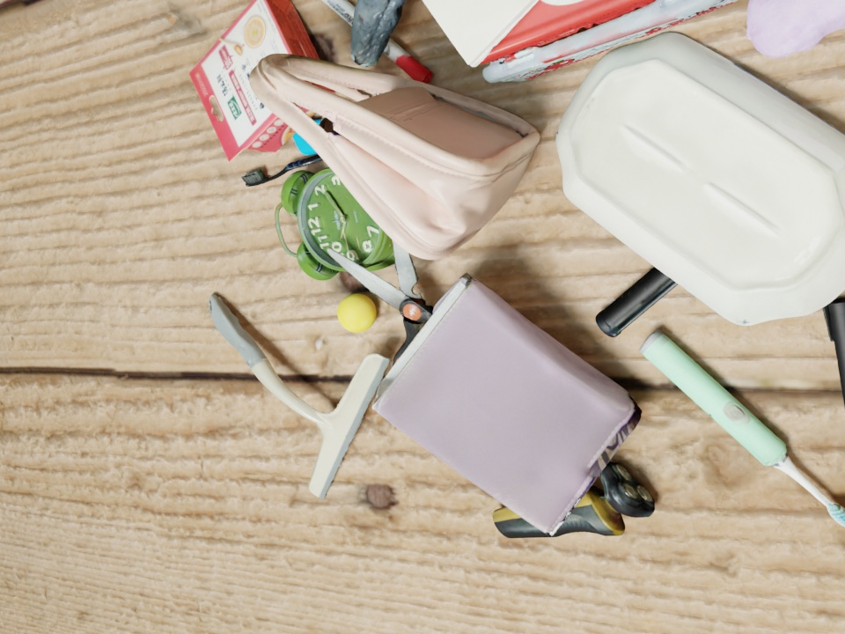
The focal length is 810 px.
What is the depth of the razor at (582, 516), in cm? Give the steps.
Opposite edges: (506, 537), (640, 483)
Real size across the view ≈ 13.9 cm
Size in pixels = sqrt((640 - 506)^2 + (537 - 483)^2) = 144 px
Depth = focal length * real size / size in pixels = 810 * 13.9 / 144 = 78.2 cm
